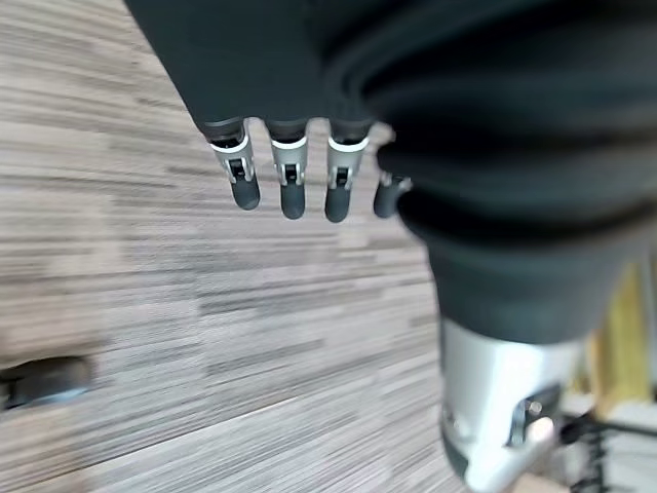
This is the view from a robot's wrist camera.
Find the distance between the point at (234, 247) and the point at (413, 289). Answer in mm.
513mm
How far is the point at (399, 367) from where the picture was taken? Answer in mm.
841mm
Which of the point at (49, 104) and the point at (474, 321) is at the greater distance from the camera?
the point at (49, 104)
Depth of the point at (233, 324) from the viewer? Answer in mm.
589mm
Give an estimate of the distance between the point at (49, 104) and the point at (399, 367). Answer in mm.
861mm
